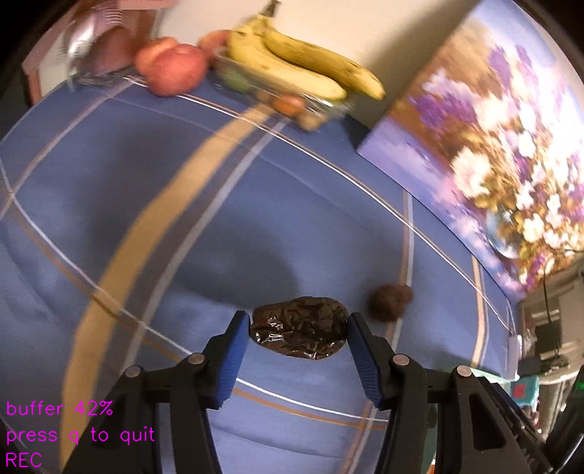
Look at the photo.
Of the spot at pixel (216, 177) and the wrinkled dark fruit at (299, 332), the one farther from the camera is the spot at pixel (216, 177).
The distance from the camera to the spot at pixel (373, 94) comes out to 8.2 inches.
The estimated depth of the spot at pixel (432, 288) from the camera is 9.3 inches.
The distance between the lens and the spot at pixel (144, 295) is 4.9 inches.
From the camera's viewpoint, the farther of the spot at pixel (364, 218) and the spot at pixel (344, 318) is the spot at pixel (364, 218).
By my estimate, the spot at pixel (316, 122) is 9.5 inches from the camera.
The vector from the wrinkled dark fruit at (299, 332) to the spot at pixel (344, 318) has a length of 1.0 inches.
